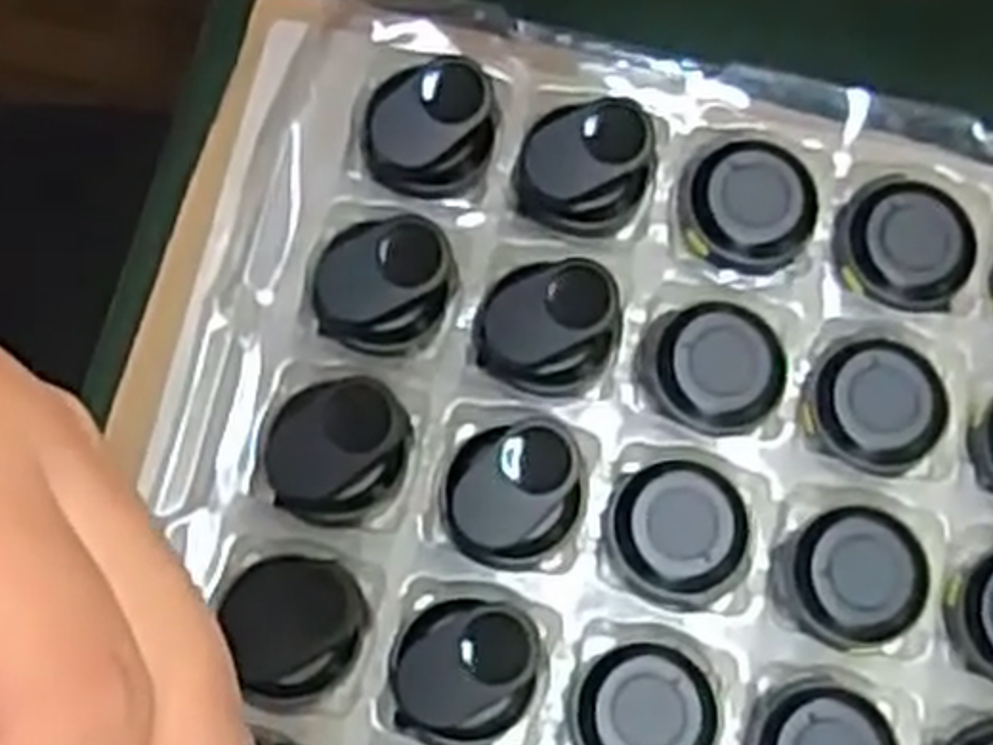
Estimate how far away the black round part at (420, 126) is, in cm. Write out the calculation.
Endpoints: (432, 57), (431, 197)
Real size ≈ 3.1 cm
Apparent size = √((432 − 431)² + (197 − 57)²) = 140 px
Focal length ≈ 1450 px
Depth = focal length × real size / apparent size = 1450 × 3.1 / 140 = 32.1 cm
